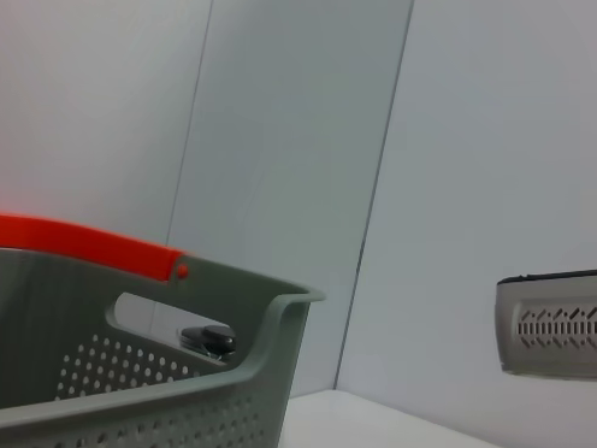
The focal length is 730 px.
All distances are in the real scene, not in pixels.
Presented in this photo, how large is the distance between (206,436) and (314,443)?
451 millimetres

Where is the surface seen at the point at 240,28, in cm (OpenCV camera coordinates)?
(-5.6, -18.7, 69.7)

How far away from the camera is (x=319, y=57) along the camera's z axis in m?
0.820

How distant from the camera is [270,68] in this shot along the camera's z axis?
2.452 feet

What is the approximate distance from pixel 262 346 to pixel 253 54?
0.429 meters

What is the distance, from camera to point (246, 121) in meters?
0.733

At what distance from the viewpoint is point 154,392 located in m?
0.289

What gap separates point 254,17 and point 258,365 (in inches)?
17.66

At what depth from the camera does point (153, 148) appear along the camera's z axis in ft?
2.079

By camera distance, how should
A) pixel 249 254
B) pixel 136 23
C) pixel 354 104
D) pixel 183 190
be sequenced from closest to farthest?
1. pixel 136 23
2. pixel 183 190
3. pixel 249 254
4. pixel 354 104

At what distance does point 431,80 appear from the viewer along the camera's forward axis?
3.173 feet

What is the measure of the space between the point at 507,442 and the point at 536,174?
0.325 metres

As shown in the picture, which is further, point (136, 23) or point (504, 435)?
point (504, 435)

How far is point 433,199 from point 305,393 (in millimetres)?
300

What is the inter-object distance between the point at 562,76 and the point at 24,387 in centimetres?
69.5

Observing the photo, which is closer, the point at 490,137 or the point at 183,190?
the point at 183,190

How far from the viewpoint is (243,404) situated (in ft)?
1.181

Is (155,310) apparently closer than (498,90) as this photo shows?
Yes

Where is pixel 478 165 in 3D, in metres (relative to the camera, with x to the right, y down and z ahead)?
(0.225, -0.074, 0.934)

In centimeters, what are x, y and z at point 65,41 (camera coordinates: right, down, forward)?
(-17.3, -13.6, 53.8)

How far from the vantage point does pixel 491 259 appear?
3.026ft

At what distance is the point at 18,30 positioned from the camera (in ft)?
1.655

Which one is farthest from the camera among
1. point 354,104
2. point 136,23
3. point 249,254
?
point 354,104
